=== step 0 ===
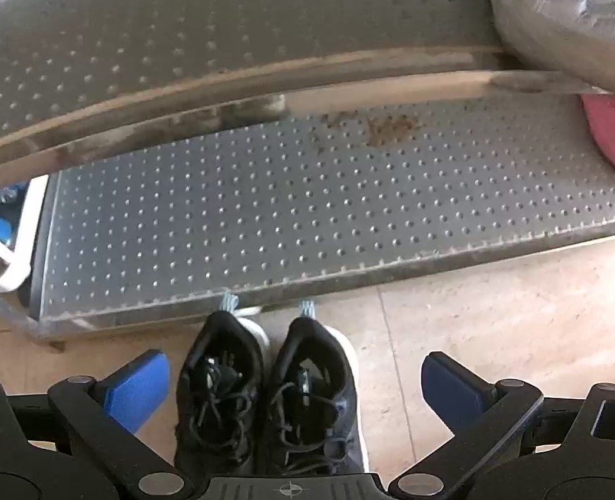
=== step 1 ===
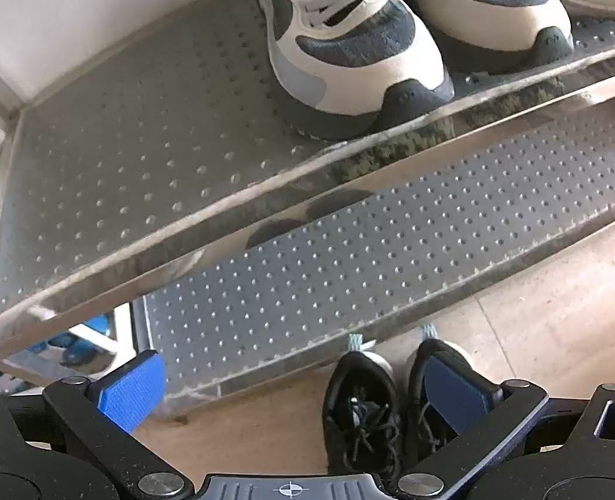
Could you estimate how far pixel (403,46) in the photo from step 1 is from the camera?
18.8cm.
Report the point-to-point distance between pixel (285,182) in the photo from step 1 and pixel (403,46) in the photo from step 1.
10.0cm.
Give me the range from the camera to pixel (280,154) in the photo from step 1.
25.7cm.
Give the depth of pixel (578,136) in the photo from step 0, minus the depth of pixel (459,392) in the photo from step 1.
41.3cm.
